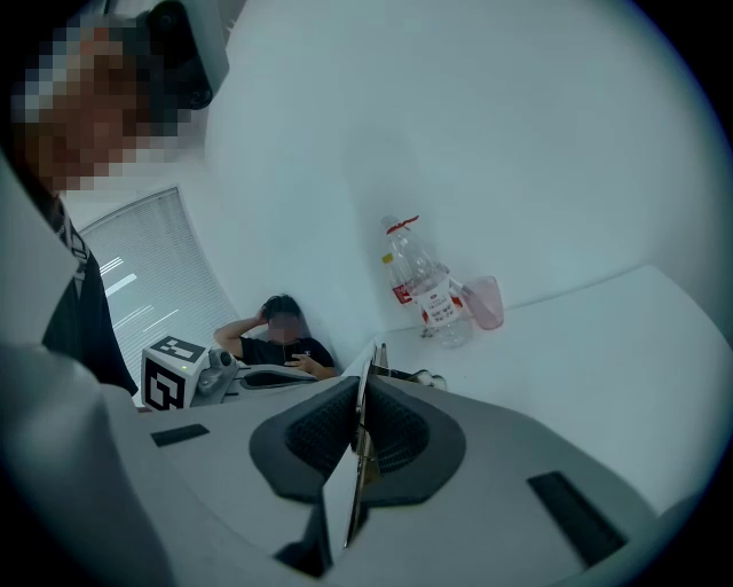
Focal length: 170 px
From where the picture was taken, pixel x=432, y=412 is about 6.0cm away.
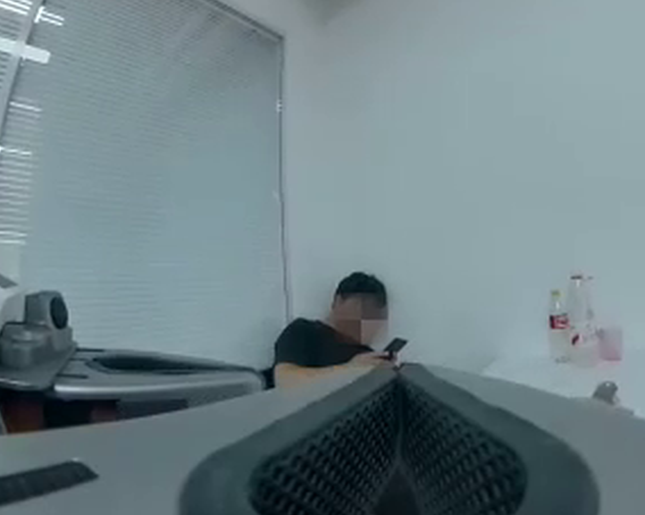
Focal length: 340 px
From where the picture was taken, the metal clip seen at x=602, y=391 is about 62.0cm away.
